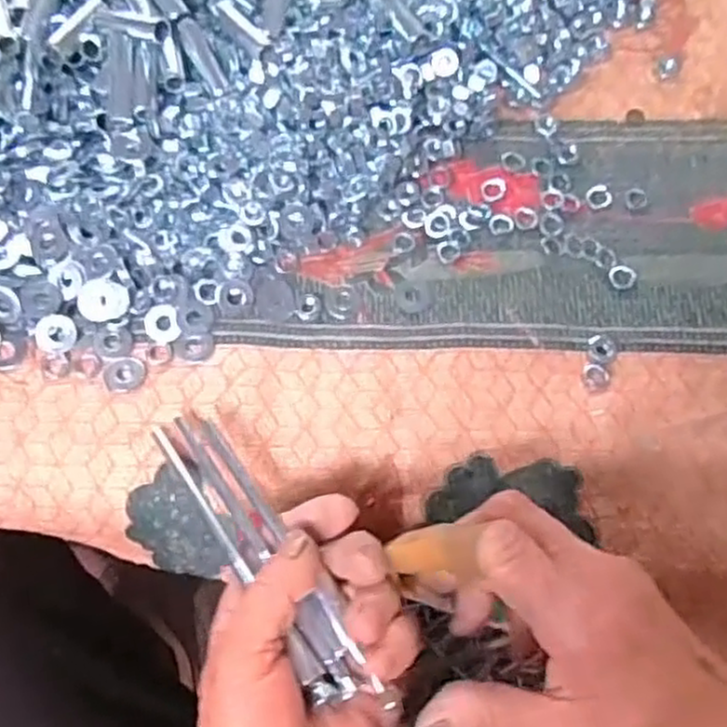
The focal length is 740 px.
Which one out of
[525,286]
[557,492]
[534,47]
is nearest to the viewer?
[557,492]

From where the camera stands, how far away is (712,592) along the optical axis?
35.3 centimetres

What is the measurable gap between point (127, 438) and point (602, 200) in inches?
10.92

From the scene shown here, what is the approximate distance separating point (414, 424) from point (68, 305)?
18.2 cm

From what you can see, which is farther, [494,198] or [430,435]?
[494,198]

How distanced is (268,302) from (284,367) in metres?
0.036

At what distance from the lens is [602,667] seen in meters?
0.242

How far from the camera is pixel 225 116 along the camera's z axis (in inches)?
15.09

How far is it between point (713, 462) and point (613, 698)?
15.8cm

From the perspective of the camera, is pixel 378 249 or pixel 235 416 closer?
pixel 235 416

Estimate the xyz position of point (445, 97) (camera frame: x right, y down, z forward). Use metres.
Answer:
(0.044, -0.145, 0.414)

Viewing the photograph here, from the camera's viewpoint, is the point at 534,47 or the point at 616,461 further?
the point at 534,47

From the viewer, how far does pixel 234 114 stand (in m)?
0.384

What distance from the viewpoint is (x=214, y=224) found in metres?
0.382

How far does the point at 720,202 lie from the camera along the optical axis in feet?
1.328

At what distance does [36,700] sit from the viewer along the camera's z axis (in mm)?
369

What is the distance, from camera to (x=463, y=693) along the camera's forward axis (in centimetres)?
26.3

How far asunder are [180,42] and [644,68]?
262 millimetres

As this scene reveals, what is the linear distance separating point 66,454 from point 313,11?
26.1 centimetres

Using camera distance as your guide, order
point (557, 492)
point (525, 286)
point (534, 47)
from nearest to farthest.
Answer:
1. point (557, 492)
2. point (525, 286)
3. point (534, 47)

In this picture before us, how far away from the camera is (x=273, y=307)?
38.2cm

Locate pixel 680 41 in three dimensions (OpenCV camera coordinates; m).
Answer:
(0.185, -0.187, 0.444)

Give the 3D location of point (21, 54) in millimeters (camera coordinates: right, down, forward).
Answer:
(-179, -161, 393)
